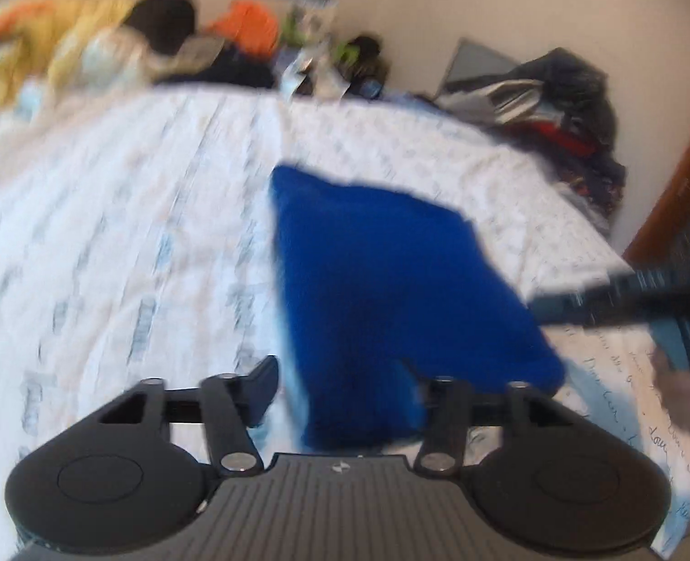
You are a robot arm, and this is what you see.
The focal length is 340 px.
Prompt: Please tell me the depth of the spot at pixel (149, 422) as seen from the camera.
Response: Roughly 2.7 inches from the viewpoint.

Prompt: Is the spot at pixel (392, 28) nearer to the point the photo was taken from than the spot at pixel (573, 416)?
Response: nope

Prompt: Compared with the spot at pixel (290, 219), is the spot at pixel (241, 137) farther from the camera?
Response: yep

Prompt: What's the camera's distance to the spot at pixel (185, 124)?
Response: Estimated at 16.4 inches.

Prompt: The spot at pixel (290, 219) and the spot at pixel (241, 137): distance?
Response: About 9.8 inches apart.

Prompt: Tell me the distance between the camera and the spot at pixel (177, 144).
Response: Around 14.4 inches.

